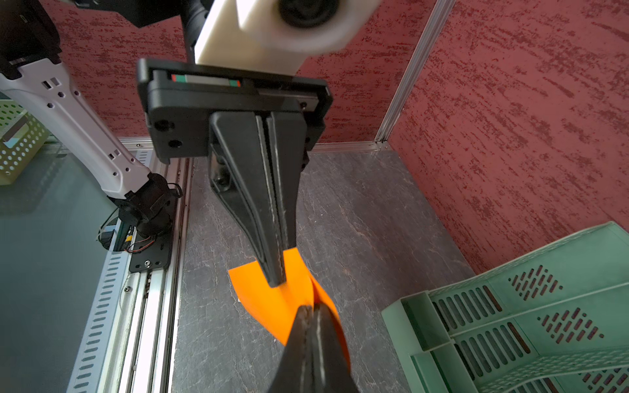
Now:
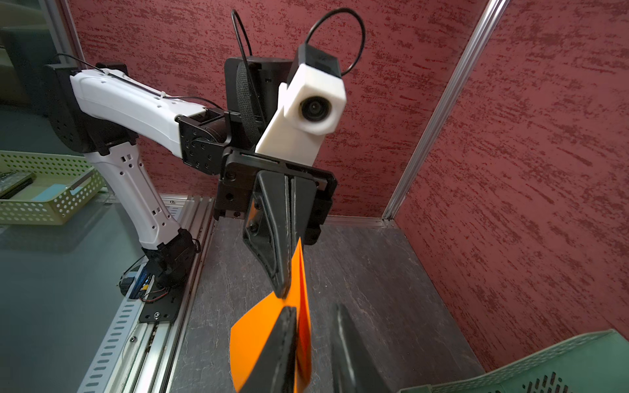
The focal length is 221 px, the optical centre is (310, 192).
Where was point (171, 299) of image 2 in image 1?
[160, 246]
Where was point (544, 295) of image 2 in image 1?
[543, 198]
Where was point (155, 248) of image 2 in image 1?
[123, 197]
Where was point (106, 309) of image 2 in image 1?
[91, 265]
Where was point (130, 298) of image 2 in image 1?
[114, 250]
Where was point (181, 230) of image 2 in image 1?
[151, 175]
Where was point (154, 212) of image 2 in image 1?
[112, 156]
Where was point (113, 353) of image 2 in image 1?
[110, 304]
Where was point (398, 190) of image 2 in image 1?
[392, 106]
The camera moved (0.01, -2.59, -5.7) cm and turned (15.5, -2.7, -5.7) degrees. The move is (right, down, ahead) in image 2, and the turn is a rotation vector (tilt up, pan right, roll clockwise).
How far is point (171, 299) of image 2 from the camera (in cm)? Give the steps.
Match in image 1: (160, 246)
Lens distortion: small, but non-square pixels can throw off triangulation
Depth by eye ≈ 50.8 cm
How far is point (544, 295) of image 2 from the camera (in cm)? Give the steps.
Match in image 1: (543, 198)
Lens distortion: small
Corrected for the turn = (543, 198) rotated by (-15.5, 2.7, 5.7) degrees = (577, 289)
Disparity in x = 577 - 544 = 33 px
Pixels from centre = 577 - 310 = 267 px
Depth = (focal length × move right - pixels from centre × move ahead) / disparity = (221 × 0.01 - 267 × (-5.7)) / 33 = (2.21 - (-1521.9)) / 33 = 1524.11 / 33 = 46.2 cm
